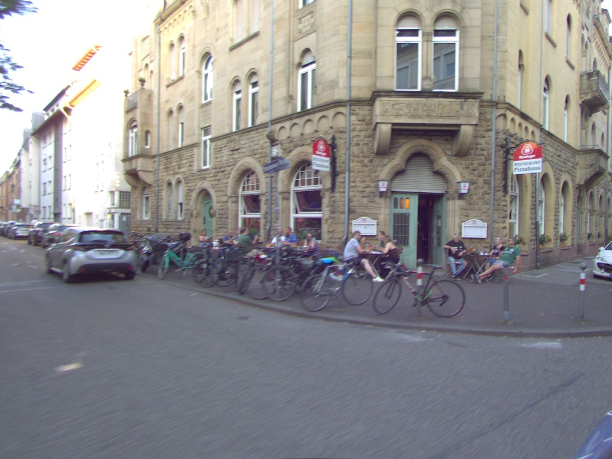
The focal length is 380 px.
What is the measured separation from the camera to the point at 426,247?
52.7 feet

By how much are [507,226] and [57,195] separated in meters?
44.5

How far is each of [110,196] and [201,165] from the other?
1393cm

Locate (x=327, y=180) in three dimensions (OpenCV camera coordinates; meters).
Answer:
(0.73, -1.55, 12.52)

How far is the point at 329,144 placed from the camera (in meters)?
12.0

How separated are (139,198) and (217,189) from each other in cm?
978

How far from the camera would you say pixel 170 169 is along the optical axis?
2128 cm

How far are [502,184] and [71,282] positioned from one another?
1280 cm

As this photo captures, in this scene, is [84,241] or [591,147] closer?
[84,241]

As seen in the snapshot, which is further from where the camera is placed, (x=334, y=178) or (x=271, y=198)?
(x=271, y=198)

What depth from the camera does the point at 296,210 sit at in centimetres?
1456

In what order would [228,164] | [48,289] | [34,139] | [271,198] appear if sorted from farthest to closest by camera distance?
1. [34,139]
2. [228,164]
3. [271,198]
4. [48,289]

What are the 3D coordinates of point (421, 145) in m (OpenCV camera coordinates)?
(3.65, -2.55, 11.83)

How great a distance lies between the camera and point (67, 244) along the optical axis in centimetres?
1044

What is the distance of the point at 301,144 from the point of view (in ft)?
44.1

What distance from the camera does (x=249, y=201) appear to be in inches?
674

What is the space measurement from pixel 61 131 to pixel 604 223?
48791 millimetres

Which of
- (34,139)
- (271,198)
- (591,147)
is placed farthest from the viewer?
(34,139)

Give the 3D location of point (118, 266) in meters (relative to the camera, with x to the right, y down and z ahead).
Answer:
(-5.15, 0.97, 10.60)

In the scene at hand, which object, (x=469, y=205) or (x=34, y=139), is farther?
(x=34, y=139)

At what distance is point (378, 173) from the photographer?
11.9 meters

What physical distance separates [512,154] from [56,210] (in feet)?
145

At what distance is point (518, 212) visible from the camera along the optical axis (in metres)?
14.0
